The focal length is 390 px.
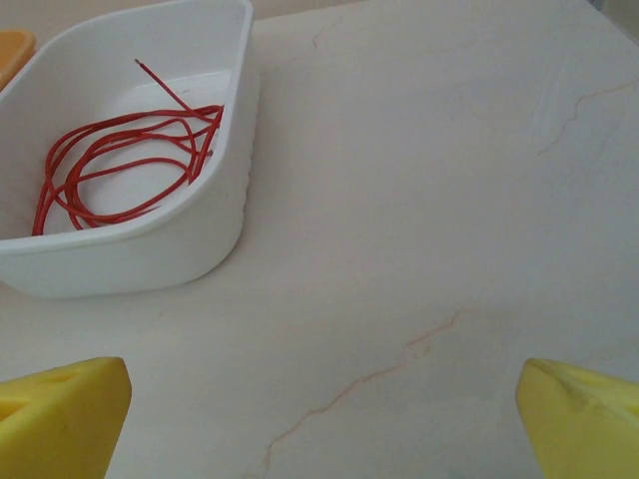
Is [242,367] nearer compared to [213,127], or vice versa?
[242,367]

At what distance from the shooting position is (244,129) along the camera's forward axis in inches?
9.38

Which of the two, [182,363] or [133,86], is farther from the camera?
[133,86]

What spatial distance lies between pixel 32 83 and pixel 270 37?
8.38 inches

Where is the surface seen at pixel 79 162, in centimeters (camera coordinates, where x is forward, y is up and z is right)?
(27.9, 5.6, -17.1)

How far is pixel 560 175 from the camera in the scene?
0.735ft

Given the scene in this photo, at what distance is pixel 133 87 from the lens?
342 millimetres

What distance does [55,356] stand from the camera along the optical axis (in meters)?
0.201

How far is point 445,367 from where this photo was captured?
168 mm

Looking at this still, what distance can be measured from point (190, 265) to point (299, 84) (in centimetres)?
19.7

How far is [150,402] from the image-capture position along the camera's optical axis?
0.585ft

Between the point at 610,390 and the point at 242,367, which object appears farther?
the point at 242,367

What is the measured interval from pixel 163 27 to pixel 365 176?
221mm

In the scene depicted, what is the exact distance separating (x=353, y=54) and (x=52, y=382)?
33.8cm

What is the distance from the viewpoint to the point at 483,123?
0.262m

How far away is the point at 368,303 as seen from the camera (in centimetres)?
19.2

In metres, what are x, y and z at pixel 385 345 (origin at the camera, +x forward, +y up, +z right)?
(0.178, -0.048, 0.031)
